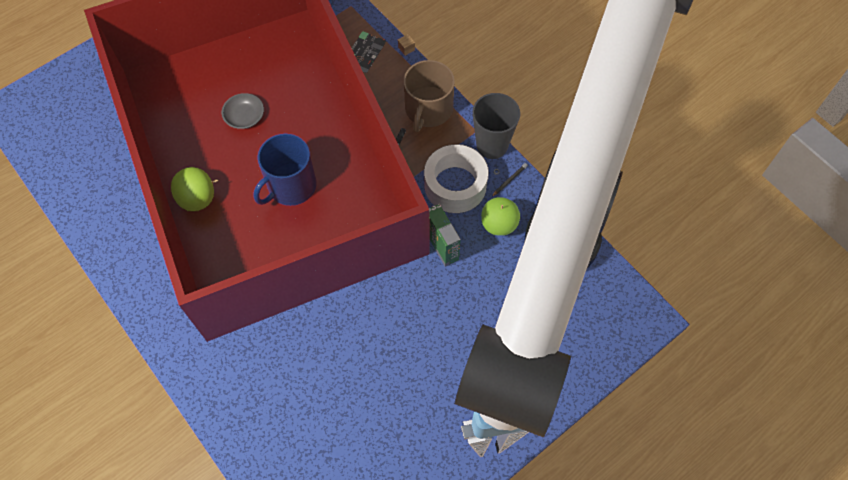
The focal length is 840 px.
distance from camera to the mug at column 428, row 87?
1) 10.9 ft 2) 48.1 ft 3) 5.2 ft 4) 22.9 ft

3

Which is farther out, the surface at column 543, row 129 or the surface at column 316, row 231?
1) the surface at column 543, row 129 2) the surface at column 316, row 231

1

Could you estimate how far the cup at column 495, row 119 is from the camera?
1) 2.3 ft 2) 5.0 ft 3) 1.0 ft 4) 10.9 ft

2

